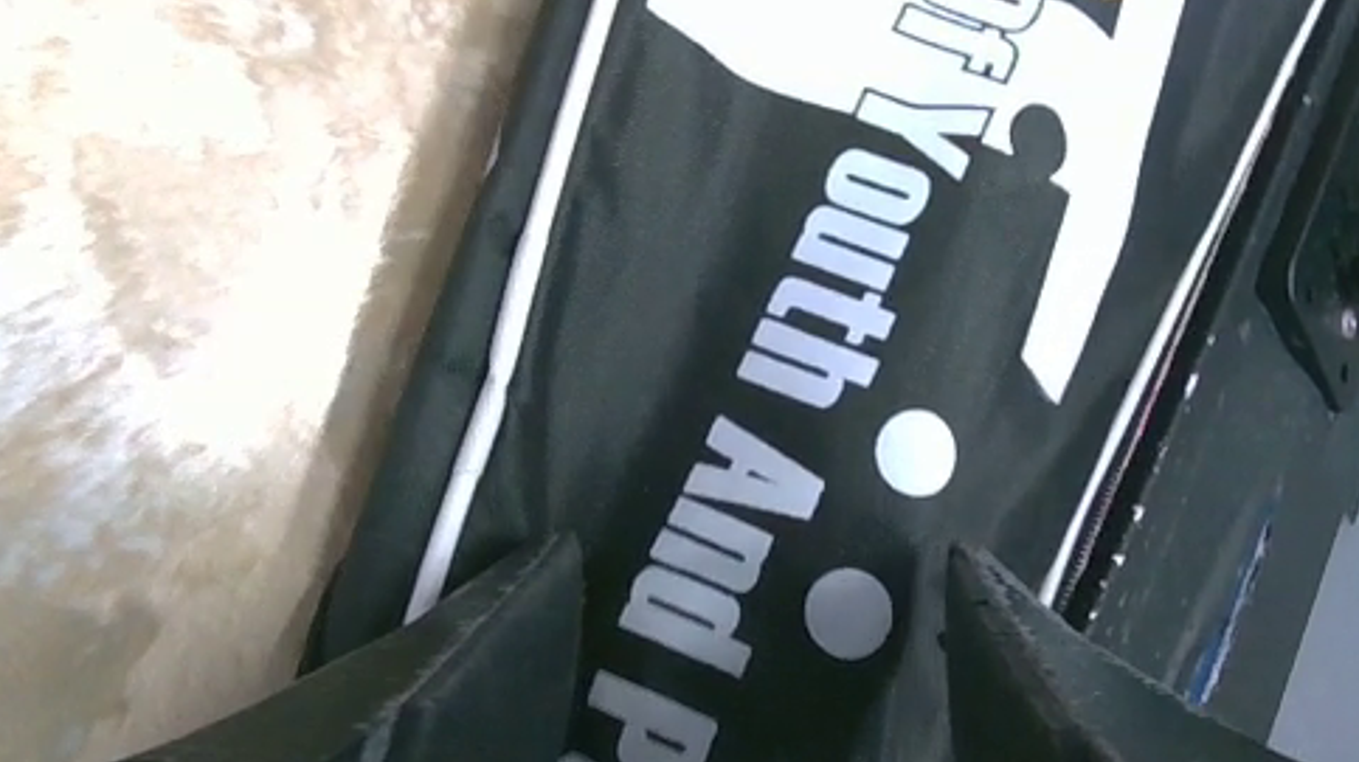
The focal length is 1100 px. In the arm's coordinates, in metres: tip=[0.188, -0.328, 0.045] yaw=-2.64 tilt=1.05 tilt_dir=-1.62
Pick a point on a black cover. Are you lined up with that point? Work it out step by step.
Black cover: pixel (831, 274)
Going straight down, the gripper lands at: (745, 566)
Offset right in the picture ≈ 0.015 m
Offset up in the picture ≈ 0.041 m
Picture right, in the arm's axes = (cos(yaw), sin(yaw)) = (cos(-2.64), sin(-2.64)) = (-0.877, -0.481)
Picture up, in the arm's axes = (-sin(yaw), cos(yaw)) = (0.481, -0.877)
Move = offset right × picture right + offset up × picture up = 0.015 × (-0.877, -0.481) + 0.041 × (0.481, -0.877) = (0.007, -0.043) m
Goal = tip + move = (0.188, -0.328) + (0.007, -0.043) = (0.195, -0.371) m
Distance to move = √(0.007² + (-0.043)²) = 0.044 m
Lined up (within 0.02 m)? 0.044 ≥ 0.02, so no
